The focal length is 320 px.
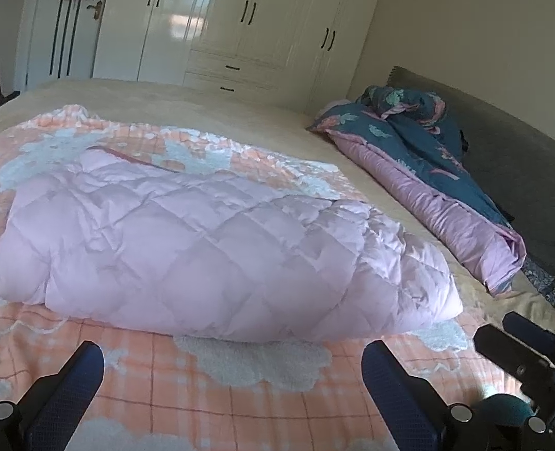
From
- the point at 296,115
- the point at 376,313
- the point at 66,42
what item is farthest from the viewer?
the point at 66,42

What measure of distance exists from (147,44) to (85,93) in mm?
1517

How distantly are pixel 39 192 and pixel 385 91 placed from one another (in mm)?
1598

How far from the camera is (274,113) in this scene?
170.8 centimetres

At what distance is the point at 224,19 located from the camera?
2.305 metres

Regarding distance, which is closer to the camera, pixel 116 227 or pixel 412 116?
pixel 116 227

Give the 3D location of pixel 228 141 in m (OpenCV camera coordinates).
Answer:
(-0.137, -0.246, 0.891)

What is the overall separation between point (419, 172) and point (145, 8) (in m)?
2.429

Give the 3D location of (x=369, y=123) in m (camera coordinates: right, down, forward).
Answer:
(0.428, -0.469, 1.371)

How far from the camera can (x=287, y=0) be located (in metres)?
2.351

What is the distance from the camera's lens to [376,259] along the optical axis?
0.399 m

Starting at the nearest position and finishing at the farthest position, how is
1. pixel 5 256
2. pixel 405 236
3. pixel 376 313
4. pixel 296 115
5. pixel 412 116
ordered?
pixel 5 256, pixel 376 313, pixel 405 236, pixel 412 116, pixel 296 115

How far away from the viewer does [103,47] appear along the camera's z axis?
81.80 inches

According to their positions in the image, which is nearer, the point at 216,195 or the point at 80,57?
the point at 216,195

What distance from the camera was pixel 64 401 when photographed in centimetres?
6.5

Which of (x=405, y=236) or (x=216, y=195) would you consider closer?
(x=216, y=195)

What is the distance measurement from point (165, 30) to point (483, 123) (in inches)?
95.67

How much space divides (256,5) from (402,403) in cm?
299.4

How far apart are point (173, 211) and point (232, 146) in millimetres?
603

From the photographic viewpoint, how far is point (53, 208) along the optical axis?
245 mm

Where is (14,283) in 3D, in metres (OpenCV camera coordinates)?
(-0.235, 0.046, 0.210)

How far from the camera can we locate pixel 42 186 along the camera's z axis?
260 millimetres

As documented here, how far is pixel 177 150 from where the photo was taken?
0.755m
